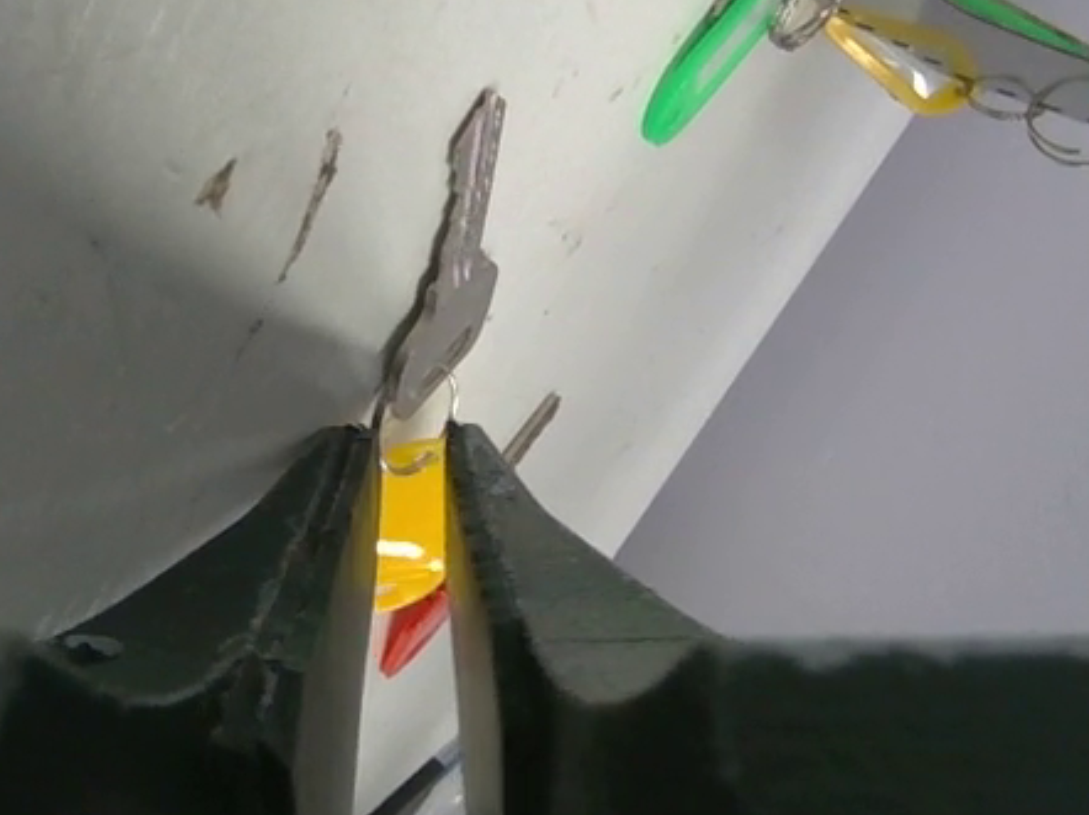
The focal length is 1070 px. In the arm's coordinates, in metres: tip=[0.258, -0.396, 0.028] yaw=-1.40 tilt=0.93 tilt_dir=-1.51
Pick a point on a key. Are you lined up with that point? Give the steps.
Key: pixel (452, 301)
Spot straight below the gripper: (360, 418)
Error right in the image ≈ 0.019 m
Error up in the image ≈ 0.010 m
Image right, in the arm's axes = (cos(yaw), sin(yaw)) = (cos(-1.40), sin(-1.40)) = (0.170, -0.985)
Image up, in the arm's axes = (-sin(yaw), cos(yaw)) = (0.985, 0.170)
Move = error right × image right + error up × image up = 0.019 × (0.170, -0.985) + 0.010 × (0.985, 0.170) = (0.013, -0.017) m
Target = tip + move = (0.258, -0.396) + (0.013, -0.017) = (0.271, -0.413) m
Distance to move = √(0.013² + (-0.017)²) = 0.021 m
Lined up (within 0.02 m)? 0.021 ≥ 0.02, so no
